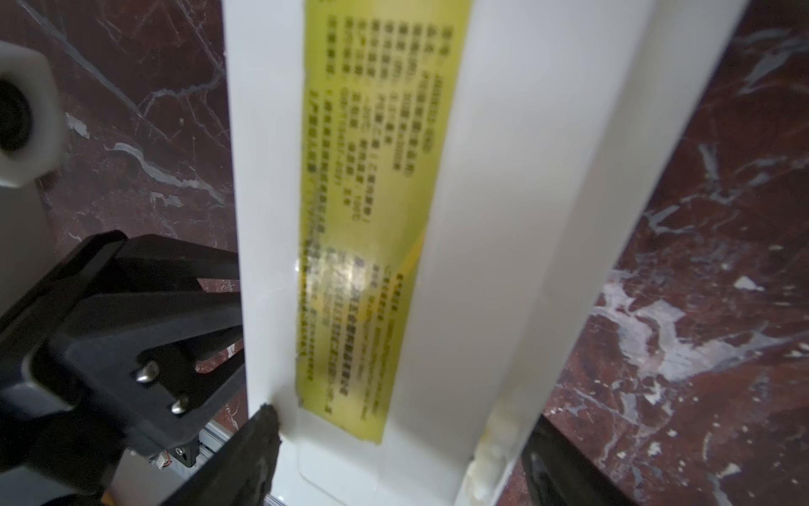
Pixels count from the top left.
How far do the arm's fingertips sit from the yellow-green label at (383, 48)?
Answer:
9.6 cm.
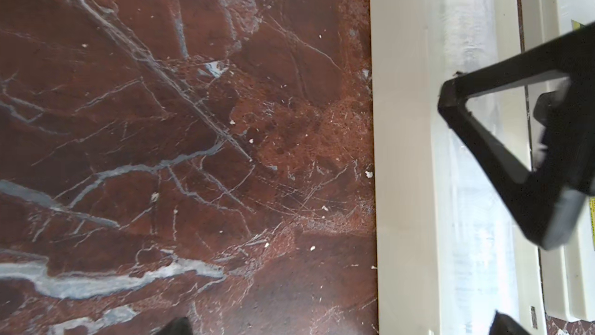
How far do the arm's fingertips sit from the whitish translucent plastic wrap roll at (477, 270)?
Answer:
11.8 cm.
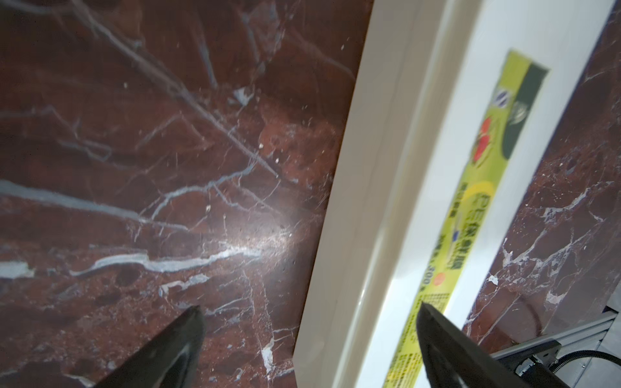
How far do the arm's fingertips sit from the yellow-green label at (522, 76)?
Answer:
13.6 cm.
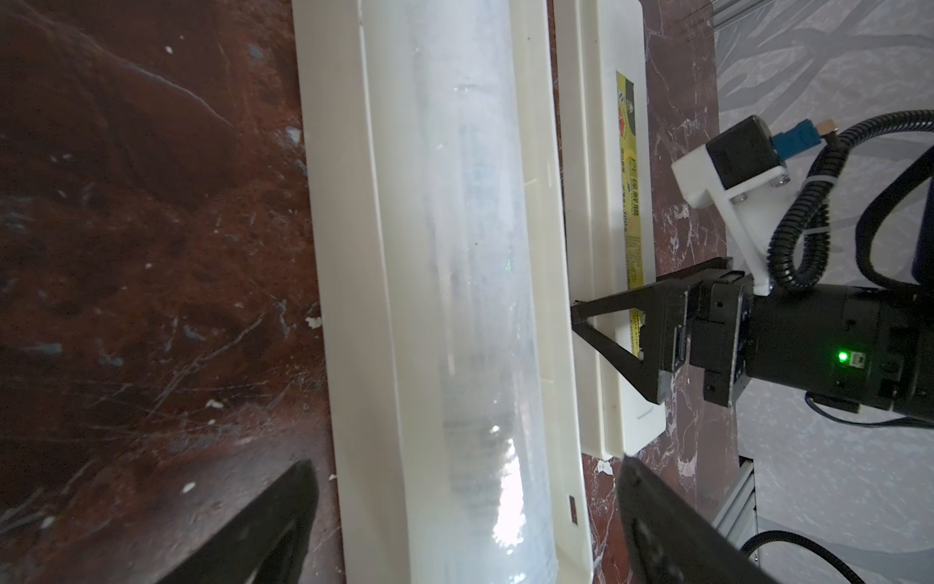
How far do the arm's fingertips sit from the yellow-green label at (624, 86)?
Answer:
28.5 cm.
